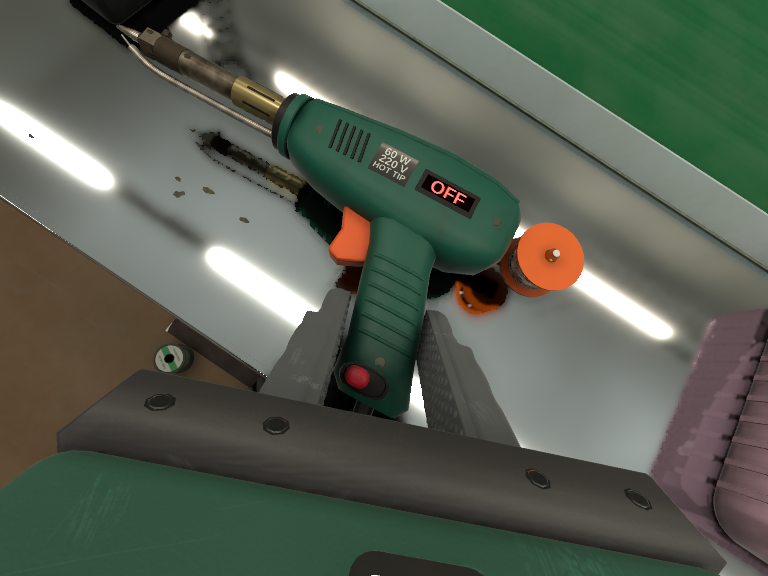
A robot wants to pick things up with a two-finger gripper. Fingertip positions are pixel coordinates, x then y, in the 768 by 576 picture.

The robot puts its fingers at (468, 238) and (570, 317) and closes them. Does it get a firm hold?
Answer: Yes

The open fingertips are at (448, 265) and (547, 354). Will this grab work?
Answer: No

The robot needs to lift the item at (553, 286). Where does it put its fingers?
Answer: [[501, 225], [551, 313]]

